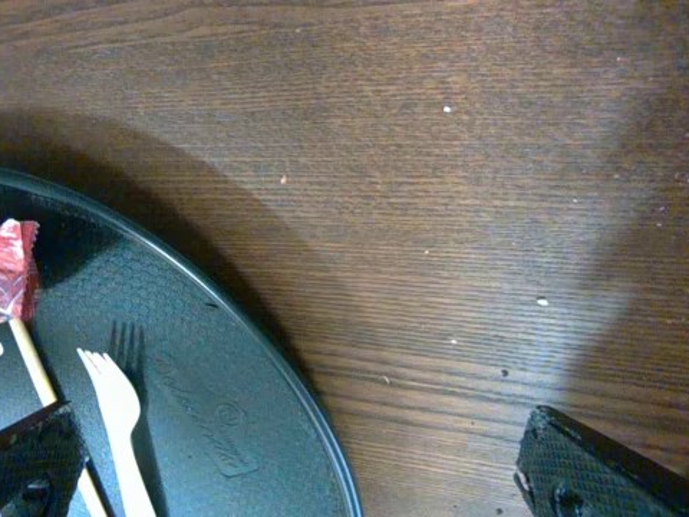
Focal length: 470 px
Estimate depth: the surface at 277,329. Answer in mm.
It's roughly 211 millimetres from the lens.

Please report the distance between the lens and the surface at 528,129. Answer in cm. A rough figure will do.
Close to 16 centimetres.

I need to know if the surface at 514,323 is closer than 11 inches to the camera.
yep

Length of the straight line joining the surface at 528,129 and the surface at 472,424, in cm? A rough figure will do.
12 centimetres

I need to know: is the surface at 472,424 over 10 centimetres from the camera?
yep

